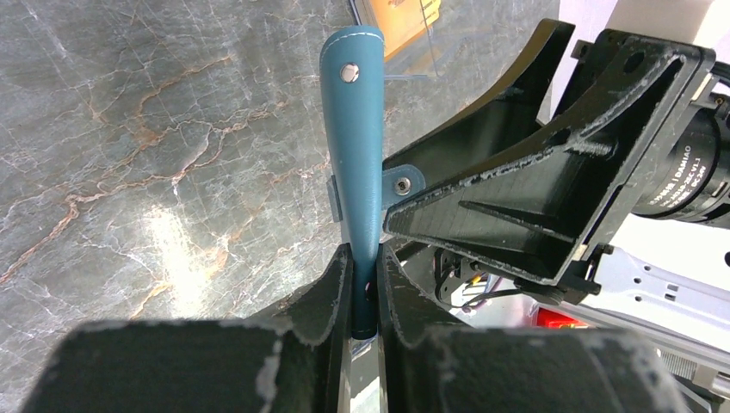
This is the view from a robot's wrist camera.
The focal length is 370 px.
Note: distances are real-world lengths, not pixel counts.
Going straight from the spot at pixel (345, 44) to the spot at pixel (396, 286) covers 8 cm.
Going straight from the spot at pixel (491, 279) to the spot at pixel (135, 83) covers 52 cm.
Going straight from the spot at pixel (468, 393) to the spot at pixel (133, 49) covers 22 cm.
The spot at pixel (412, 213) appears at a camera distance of 16 cm.
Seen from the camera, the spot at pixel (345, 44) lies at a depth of 12 cm.
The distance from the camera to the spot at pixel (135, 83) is 19 cm.
